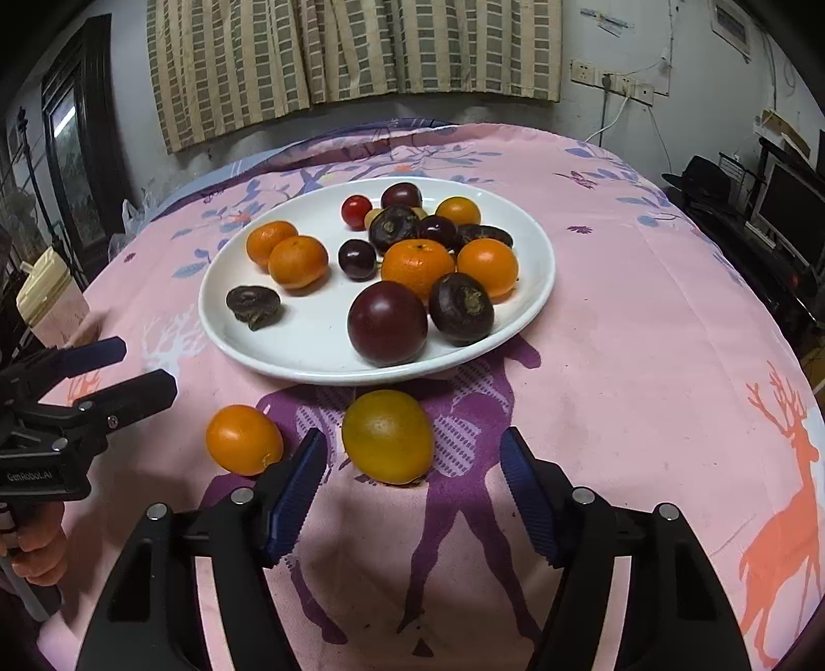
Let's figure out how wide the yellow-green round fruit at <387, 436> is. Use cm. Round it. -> Around 4 centimetres
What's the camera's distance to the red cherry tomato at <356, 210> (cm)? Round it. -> Around 26 centimetres
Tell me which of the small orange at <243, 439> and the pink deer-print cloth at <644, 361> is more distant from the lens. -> The pink deer-print cloth
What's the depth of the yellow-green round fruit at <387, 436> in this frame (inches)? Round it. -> Around 5 inches
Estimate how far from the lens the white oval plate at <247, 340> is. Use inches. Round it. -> Around 7 inches
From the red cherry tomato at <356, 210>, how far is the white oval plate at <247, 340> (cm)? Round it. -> Around 15 centimetres
